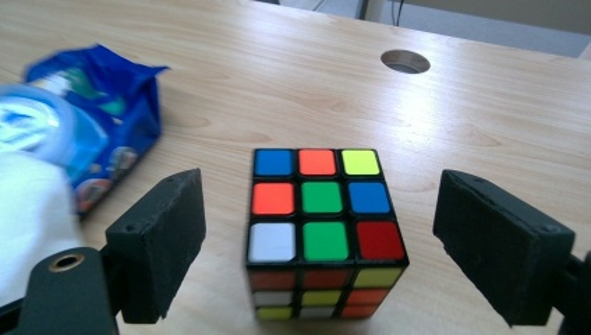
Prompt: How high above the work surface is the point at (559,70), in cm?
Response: 0.0

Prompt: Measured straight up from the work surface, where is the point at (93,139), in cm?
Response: 1.5

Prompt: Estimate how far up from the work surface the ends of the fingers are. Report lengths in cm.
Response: 6.2

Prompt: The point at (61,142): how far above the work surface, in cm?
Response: 2.3

